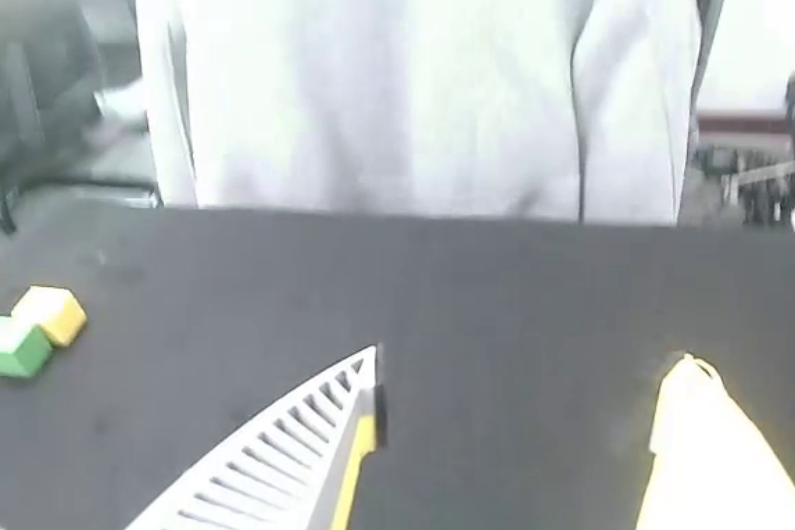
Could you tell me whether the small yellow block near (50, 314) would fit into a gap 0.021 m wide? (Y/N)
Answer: N
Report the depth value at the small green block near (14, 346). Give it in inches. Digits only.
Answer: 18.5
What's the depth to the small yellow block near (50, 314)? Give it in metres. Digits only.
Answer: 0.495
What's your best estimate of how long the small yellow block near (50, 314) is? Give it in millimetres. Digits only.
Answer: 52
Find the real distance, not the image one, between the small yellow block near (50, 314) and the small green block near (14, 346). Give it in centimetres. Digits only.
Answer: 3.5
